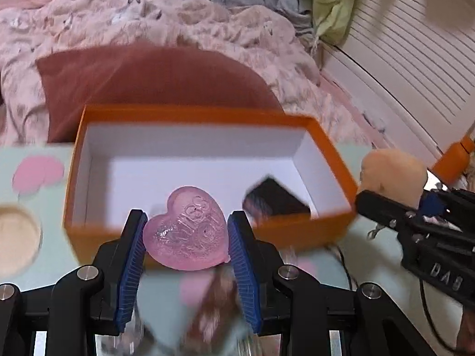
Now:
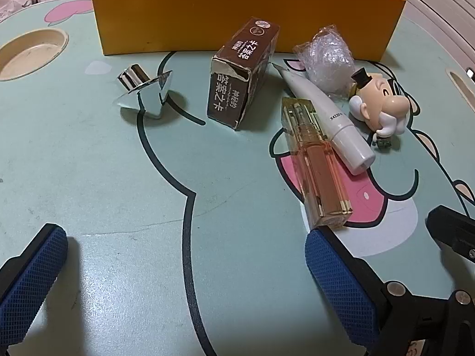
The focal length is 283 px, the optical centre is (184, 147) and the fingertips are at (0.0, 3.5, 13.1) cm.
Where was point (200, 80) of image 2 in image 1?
[168, 308]
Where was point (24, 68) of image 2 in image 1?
[1, 255]
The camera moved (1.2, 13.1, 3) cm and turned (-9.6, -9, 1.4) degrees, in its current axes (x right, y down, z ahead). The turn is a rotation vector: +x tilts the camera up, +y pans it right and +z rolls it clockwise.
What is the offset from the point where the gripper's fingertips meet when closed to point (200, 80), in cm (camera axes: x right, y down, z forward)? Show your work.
Same point in image 1: (168, 308)
Lens distortion: too large to triangulate
Depth ≈ 17.8 cm
Right of the camera = (x - centre x) × depth / focal length = (200 - 184) × 17.8 / 283 = 1.0 cm
Down from the camera = (y - centre y) × depth / focal length = (80 - 147) × 17.8 / 283 = -4.2 cm
Offset = (right, down, depth) - fingertips = (1.0, -4.2, 17.8) - (0.0, 3.5, 13.1) = (1.0, -7.7, 4.7) cm
Would the fingertips close on that exact spot? no
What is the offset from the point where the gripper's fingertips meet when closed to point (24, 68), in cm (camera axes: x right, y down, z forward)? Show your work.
Same point in image 1: (1, 255)
Lens distortion: too large to triangulate
Depth ≈ 20.6 cm
Right of the camera ≈ -13.6 cm
Down from the camera ≈ -6.8 cm
Offset = (right, down, depth) - fingertips = (-13.6, -6.8, 20.6) - (0.0, 3.5, 13.1) = (-13.6, -10.3, 7.5) cm
Would the fingertips close on that exact spot? no
